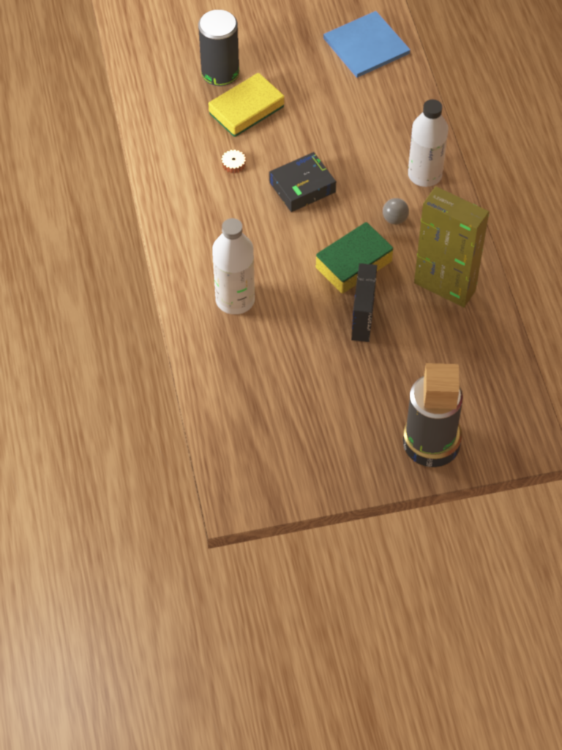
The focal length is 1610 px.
closest between the tile at pixel (366, 44) and the can at pixel (431, 423) ... the can
nearer to lens (the ball at pixel (396, 211) / the point at (481, 42)) ... the ball at pixel (396, 211)
range the can at pixel (431, 423) to the box at pixel (450, 246) ... 1.0 feet
lens-to-box at pixel (450, 246) distance ... 7.9 feet
spatial distance the tile at pixel (366, 44) to the ball at pixel (396, 211) ... 1.3 feet
estimated depth of the point at (371, 42) ... 9.2 feet
depth gap the point at (162, 660) vs the point at (234, 365) ... 2.2 feet
